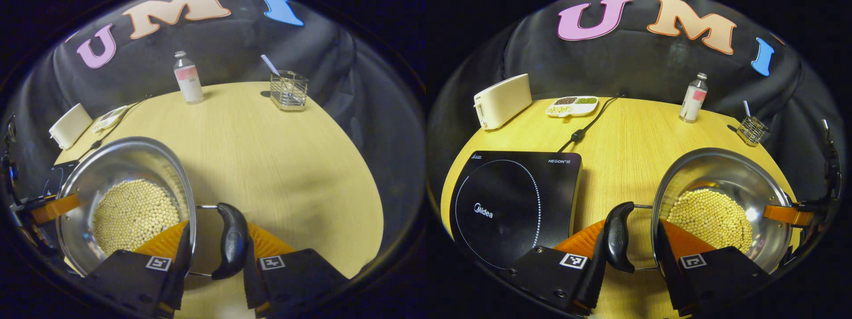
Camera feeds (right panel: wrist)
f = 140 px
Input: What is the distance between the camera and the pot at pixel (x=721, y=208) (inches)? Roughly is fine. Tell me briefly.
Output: Somewhere near 8 inches.
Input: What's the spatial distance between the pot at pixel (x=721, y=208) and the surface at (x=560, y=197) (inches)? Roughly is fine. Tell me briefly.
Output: 9 inches
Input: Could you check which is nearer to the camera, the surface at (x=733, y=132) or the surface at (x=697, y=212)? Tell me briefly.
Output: Looks like the surface at (x=697, y=212).
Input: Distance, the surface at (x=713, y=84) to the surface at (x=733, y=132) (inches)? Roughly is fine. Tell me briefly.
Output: Around 10 inches.
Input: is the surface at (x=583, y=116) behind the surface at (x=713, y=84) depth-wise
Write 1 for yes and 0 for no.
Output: 0
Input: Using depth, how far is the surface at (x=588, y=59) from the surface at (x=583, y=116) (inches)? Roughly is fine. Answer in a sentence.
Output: It comes to 12 inches.
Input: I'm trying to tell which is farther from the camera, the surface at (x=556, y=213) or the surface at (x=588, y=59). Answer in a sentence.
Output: It would be the surface at (x=588, y=59).
